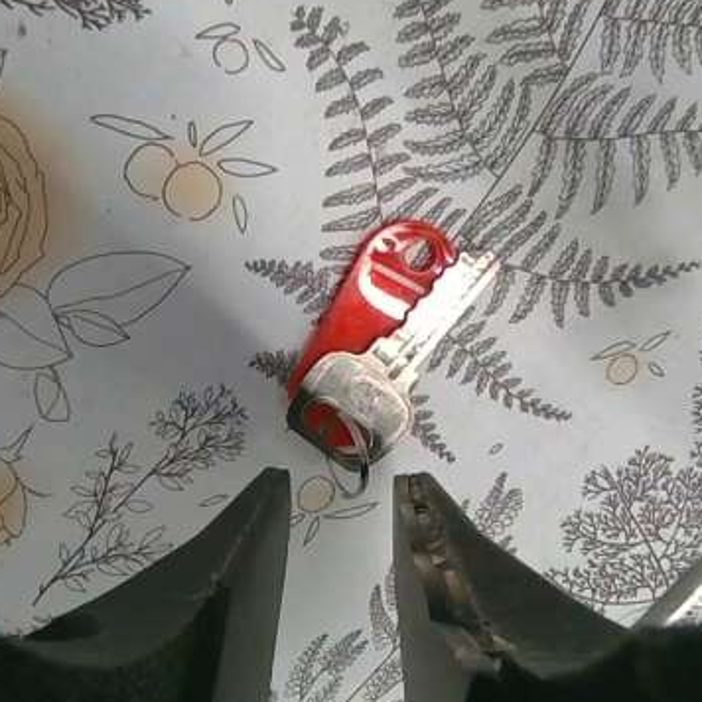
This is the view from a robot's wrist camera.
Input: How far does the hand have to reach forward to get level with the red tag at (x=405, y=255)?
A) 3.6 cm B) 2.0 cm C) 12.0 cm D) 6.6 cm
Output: A
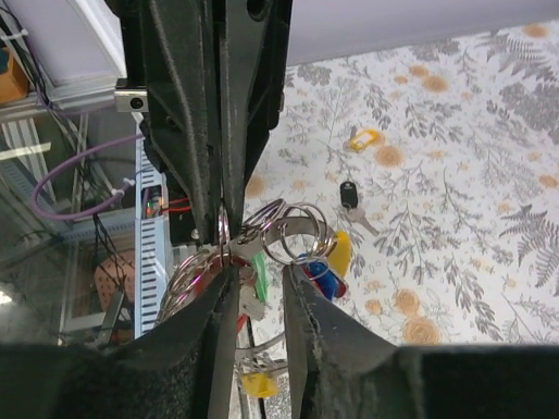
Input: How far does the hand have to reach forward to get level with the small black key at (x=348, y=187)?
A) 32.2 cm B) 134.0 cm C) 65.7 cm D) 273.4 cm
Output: A
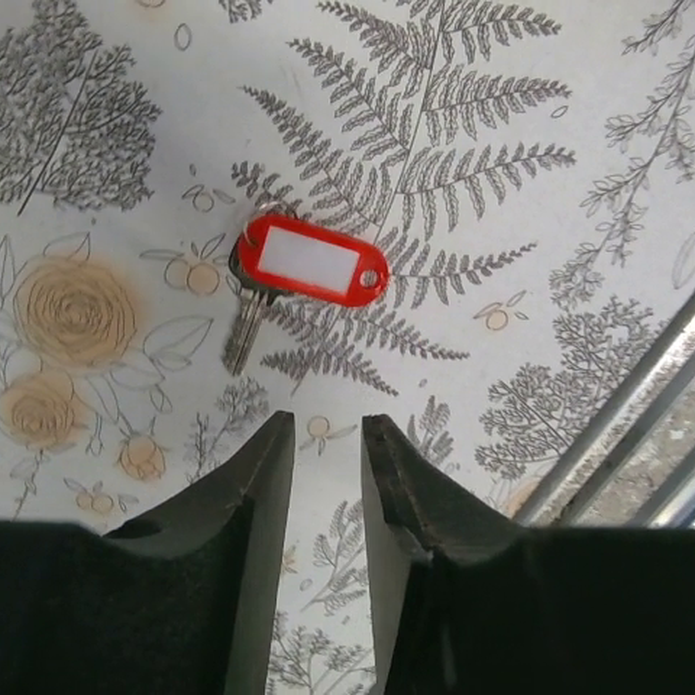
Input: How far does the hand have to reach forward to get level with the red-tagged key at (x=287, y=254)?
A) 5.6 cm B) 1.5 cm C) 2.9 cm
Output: A
